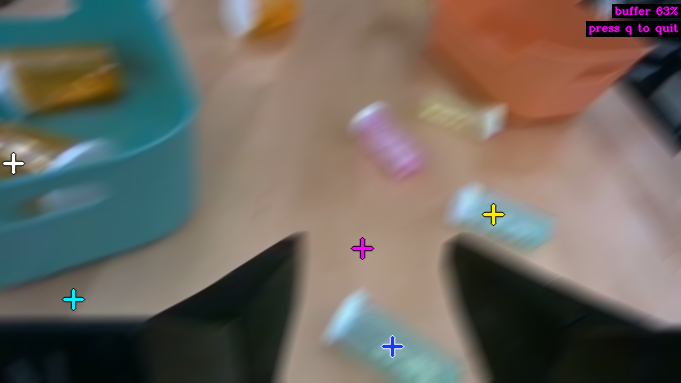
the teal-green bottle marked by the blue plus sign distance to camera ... 6.7in
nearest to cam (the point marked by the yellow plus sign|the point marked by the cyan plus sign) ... The point marked by the cyan plus sign
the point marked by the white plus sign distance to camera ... 7.7in
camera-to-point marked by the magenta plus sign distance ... 9.1in
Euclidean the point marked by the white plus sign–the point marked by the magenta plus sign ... 8.3in
